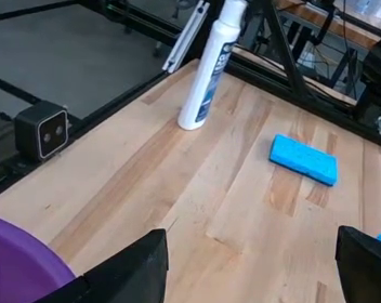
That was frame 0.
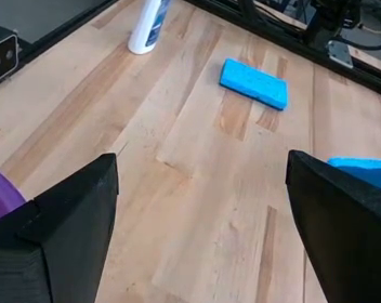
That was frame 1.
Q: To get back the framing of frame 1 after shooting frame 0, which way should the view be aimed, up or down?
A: down
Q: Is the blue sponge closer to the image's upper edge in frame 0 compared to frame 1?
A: no
